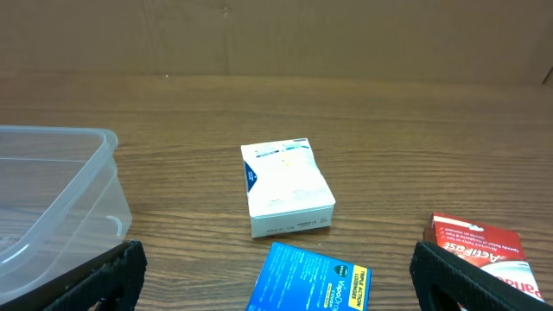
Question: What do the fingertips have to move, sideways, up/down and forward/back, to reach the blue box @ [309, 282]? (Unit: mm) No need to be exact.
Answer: I can touch the blue box @ [309, 282] with my fingertips by moving 26mm right, 102mm down and 78mm forward.

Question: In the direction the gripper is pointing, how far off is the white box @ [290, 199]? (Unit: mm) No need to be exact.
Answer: Along the gripper's pointing direction, the white box @ [290, 199] lies ahead of the fingertips by 149mm.

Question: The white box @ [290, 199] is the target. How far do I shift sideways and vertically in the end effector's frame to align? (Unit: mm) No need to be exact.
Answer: The sideways and vertical offset from the gripper's axis to the white box @ [290, 199] is 15mm right and 75mm down.

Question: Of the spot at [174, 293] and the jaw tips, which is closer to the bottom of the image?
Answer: The spot at [174, 293] is closer to the bottom edge than the jaw tips.

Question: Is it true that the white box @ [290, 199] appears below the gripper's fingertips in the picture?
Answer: No.

